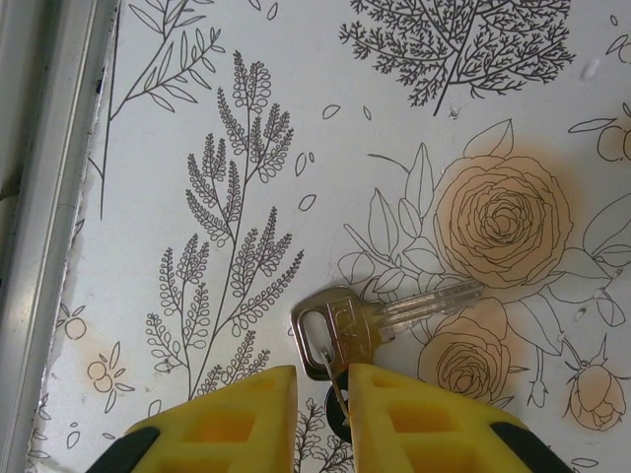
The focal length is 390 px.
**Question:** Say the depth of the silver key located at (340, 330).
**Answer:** about 10.3 centimeters

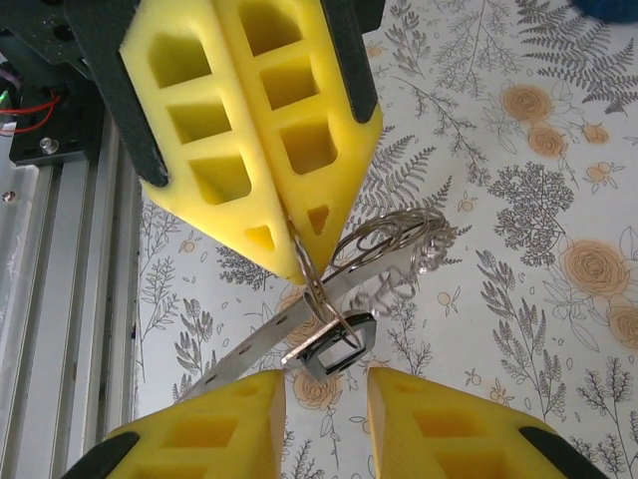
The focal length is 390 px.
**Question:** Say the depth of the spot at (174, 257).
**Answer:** about 27.7 centimeters

